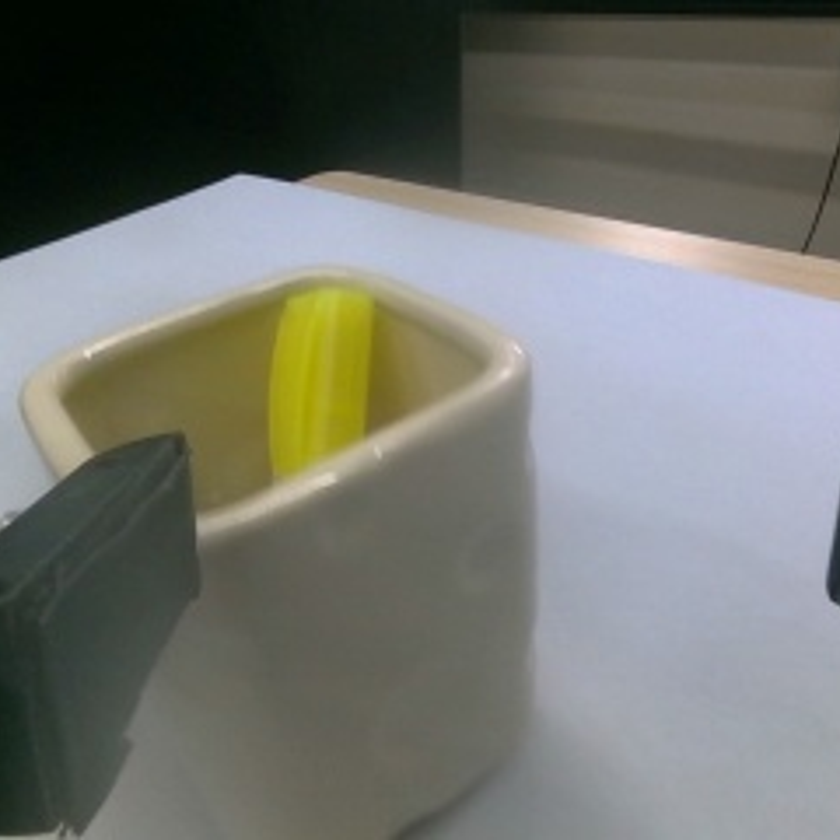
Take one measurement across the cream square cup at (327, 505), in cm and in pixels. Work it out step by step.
Actual size ≈ 12.3 cm
Endpoints: (231, 291), (457, 792)
Size in pixels = √((457 - 231)² + (792 - 291)²) = 550 px
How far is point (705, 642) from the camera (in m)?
0.215
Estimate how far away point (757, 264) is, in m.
0.473
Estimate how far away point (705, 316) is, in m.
0.374
